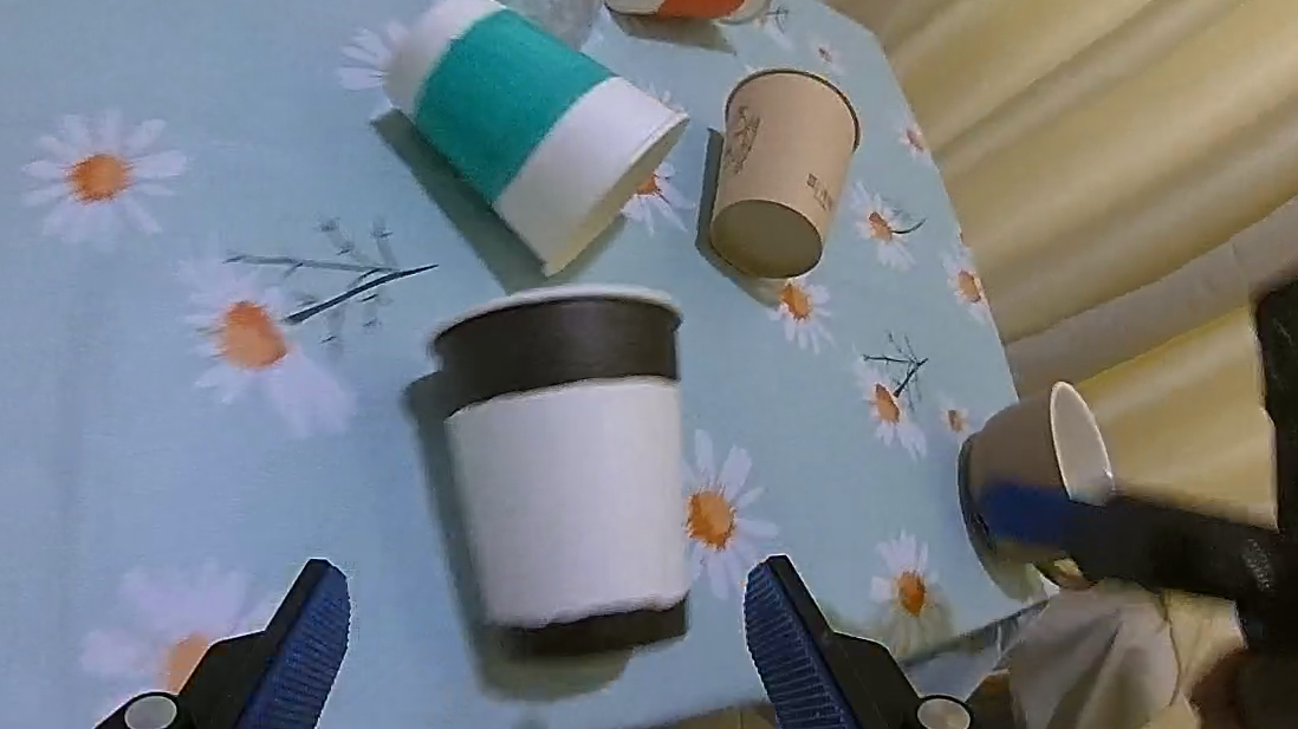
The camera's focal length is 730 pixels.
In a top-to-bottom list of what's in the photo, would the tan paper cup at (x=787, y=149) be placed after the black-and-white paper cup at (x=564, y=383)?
no
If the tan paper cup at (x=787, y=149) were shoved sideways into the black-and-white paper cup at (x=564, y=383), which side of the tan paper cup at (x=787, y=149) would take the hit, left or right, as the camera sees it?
left
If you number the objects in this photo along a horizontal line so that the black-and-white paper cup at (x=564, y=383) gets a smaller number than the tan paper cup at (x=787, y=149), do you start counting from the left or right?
left
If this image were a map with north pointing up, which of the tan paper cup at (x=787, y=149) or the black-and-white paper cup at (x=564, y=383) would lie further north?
the tan paper cup
